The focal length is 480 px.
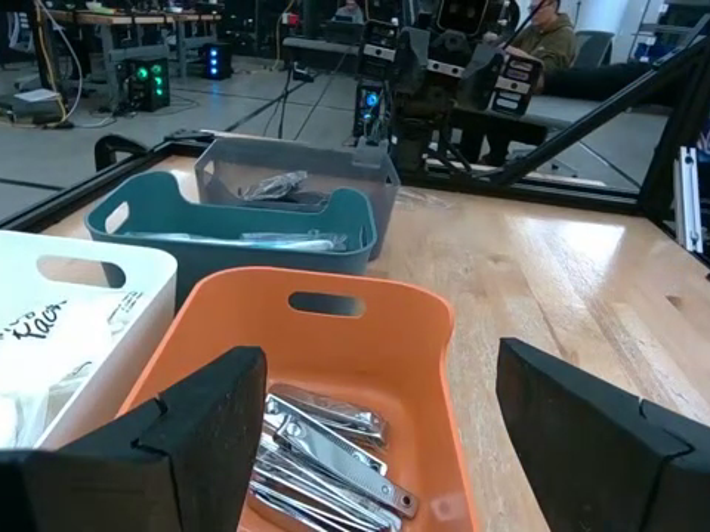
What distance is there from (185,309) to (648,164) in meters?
0.75

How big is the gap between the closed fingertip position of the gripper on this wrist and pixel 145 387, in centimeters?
13.7

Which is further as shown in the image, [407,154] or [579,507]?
[407,154]

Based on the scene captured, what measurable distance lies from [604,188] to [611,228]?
0.423ft

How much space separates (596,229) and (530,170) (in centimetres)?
14.1

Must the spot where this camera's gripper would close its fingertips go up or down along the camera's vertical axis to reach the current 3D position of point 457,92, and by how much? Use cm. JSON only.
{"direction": "up", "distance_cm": 20.1}

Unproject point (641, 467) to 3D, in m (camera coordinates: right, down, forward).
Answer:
(0.037, 0.026, 0.063)

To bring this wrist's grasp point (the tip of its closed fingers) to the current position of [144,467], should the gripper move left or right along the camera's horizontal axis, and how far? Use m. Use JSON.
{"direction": "left", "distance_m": 0.029}

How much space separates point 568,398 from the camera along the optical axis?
79 millimetres

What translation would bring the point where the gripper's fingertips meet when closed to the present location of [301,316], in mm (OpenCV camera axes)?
(-40, 12, 190)

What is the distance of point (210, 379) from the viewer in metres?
0.08

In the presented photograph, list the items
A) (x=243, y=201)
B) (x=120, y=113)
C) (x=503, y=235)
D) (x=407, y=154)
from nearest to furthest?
(x=243, y=201) → (x=503, y=235) → (x=407, y=154) → (x=120, y=113)

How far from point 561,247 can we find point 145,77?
3.99 m

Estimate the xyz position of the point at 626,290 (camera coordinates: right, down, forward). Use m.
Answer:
(0.277, 0.025, 0.499)

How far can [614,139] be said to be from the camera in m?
0.77

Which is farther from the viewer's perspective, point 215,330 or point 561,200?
point 561,200

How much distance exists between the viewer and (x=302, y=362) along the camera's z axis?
12.26 inches

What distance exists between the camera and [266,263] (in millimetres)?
316

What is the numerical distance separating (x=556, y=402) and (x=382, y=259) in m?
0.42

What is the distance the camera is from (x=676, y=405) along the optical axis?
13.50 inches

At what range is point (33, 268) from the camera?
29.1 centimetres

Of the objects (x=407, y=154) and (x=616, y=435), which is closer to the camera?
(x=616, y=435)

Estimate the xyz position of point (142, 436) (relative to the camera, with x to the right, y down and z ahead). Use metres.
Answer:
(-0.028, 0.022, 0.061)

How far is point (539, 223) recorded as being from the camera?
64.7cm

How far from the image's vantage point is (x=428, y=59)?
49.9cm

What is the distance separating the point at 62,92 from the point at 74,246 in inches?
178.10

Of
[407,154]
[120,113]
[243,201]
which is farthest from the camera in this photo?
[120,113]
